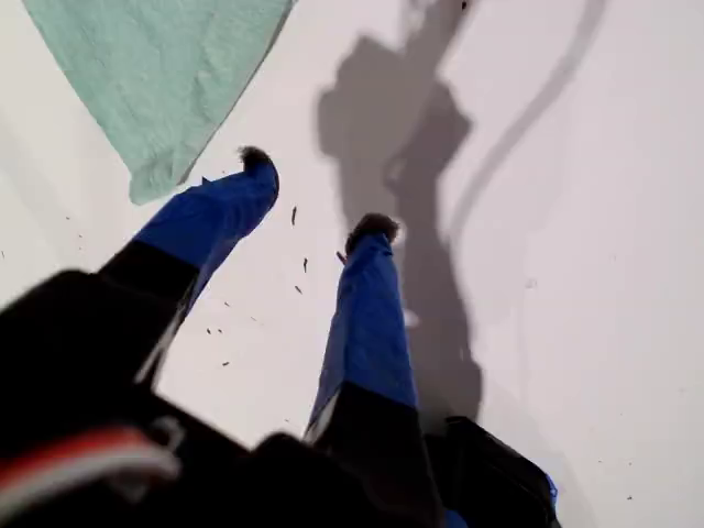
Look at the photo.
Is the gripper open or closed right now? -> The gripper is open, with a clear gap between its two fingers.
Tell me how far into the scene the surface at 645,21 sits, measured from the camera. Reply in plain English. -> The surface at 645,21 appears at a camera distance of 23.2 centimeters.
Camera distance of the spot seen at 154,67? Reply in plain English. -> The distance between the lens and the spot seen at 154,67 is 31.3 centimeters.
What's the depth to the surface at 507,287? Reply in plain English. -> Measured from the camera, the surface at 507,287 is 29.3 centimeters away.
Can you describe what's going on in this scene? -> Two gripper fingers wrapped in blue, with dark worn tips, reach over a pale white surface. A light green cloth lies near the top, and small dark bits are scattered about. A large shadow falls across the surface.
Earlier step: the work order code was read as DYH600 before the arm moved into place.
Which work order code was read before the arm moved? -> DYH600
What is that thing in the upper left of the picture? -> A light green cloth
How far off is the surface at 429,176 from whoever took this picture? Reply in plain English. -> In camera coordinates, the surface at 429,176 has a depth of 28.6 centimeters.
